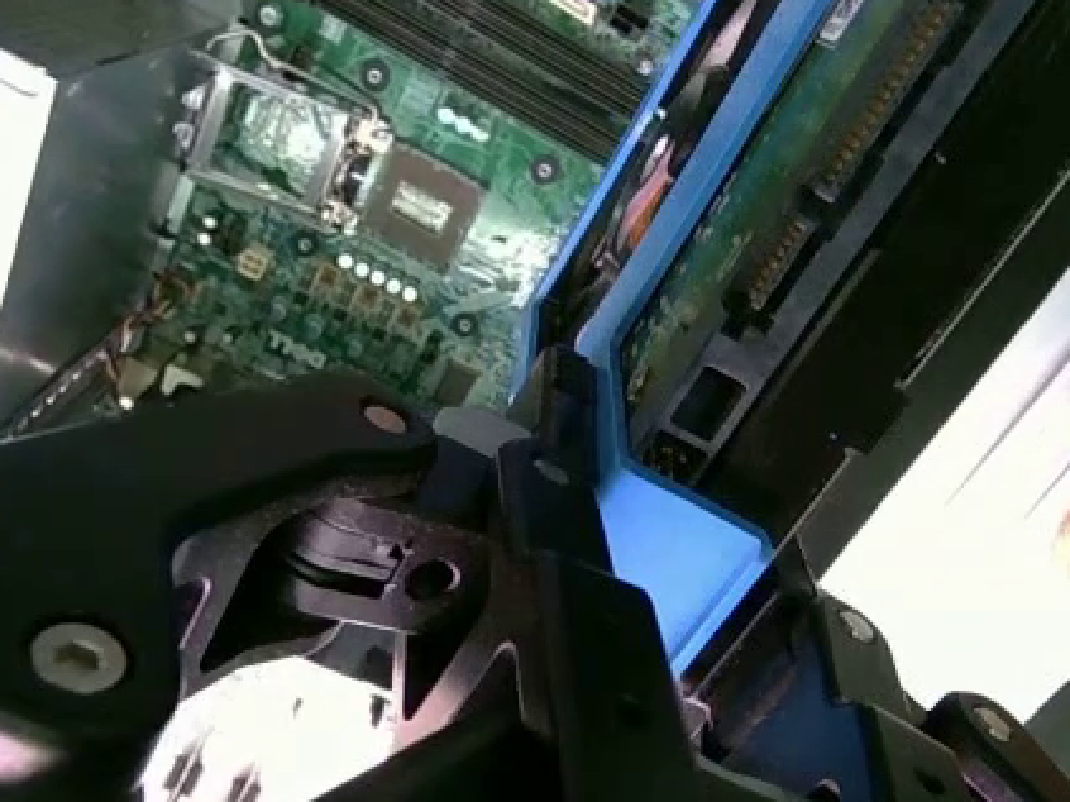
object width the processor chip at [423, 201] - 40 mm
